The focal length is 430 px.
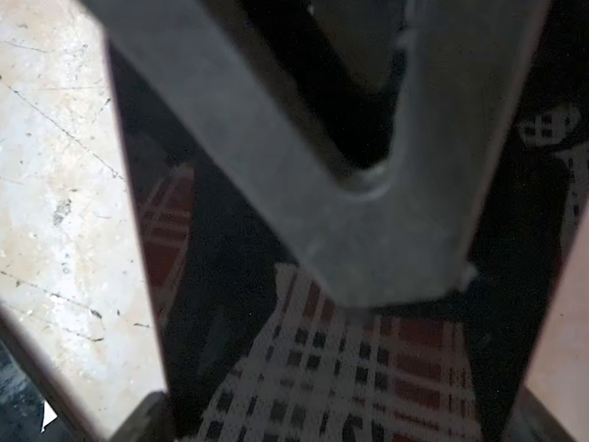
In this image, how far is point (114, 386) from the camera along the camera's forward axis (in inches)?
8.43

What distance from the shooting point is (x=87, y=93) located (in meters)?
0.203

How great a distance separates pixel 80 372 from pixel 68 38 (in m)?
0.144

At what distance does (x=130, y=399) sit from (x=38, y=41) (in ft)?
0.523

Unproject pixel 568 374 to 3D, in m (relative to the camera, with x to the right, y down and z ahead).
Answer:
(0.135, 0.070, 0.205)

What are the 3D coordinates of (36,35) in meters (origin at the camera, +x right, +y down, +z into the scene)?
(-0.116, -0.080, 0.202)

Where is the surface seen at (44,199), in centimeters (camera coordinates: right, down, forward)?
(-11.2, -1.0, 20.8)

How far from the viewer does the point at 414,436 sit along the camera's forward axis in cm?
8.8

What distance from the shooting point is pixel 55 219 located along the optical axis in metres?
0.208

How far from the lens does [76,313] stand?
212mm

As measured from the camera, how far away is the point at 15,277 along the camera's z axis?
0.211 metres

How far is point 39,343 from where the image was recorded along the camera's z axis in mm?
213

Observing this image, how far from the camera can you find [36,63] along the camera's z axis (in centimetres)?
20.3

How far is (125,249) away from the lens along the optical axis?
0.209m

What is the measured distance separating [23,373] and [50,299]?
3.0 cm
